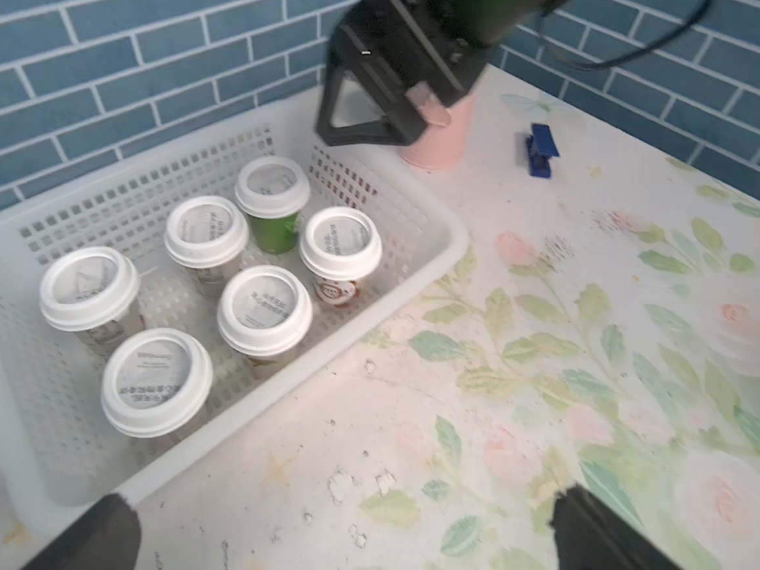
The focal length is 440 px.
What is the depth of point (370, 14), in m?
0.208
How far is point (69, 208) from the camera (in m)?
0.391
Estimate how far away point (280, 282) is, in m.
0.348
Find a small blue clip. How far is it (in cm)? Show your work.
Position in the image: (539, 150)
Endpoints: (538, 123), (546, 178)
Span in pixels = sqrt((546 - 538)^2 + (178 - 123)^2) = 56 px
Physical span ≈ 7.9 cm
Distance = focal length * physical span / span in pixels = 440 * 7.9 / 56 = 62.1 cm
